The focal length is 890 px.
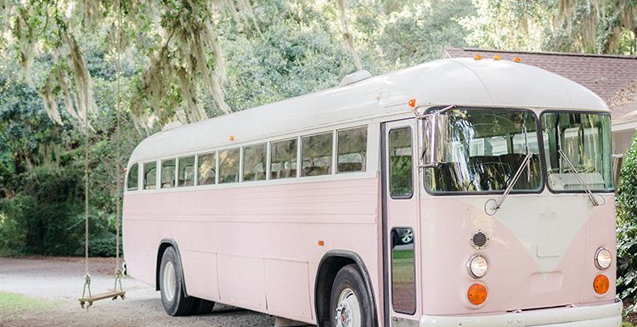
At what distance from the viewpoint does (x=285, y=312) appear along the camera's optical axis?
9616mm

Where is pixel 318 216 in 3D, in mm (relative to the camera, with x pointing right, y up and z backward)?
(7, -520, -8846)

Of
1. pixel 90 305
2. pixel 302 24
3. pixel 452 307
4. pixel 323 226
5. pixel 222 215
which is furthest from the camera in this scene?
pixel 302 24

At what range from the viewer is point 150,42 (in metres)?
16.7

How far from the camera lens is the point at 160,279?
44.9ft

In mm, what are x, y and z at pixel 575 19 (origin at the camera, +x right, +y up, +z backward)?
(6788, 3802, -23117)

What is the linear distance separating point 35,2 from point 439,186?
9779 millimetres

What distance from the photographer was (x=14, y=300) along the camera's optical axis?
15347 mm

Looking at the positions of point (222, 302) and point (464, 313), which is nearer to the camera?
point (464, 313)

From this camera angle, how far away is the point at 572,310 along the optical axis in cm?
740

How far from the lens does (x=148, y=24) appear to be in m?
15.6

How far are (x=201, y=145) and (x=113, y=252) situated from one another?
14376 mm

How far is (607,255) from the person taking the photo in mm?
7672

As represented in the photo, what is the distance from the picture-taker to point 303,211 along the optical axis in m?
9.17

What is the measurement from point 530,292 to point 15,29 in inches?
412

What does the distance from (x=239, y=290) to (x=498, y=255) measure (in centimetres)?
447

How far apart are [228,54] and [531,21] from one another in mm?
8356

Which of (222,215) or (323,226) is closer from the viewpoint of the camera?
(323,226)

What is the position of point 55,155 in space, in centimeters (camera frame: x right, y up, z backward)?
(-756, 25, -2651)

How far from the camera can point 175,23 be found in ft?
48.7

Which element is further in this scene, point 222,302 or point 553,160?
point 222,302

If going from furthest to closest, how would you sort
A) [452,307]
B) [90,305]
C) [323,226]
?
[90,305] > [323,226] > [452,307]

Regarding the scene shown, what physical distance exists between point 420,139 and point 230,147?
4.39m
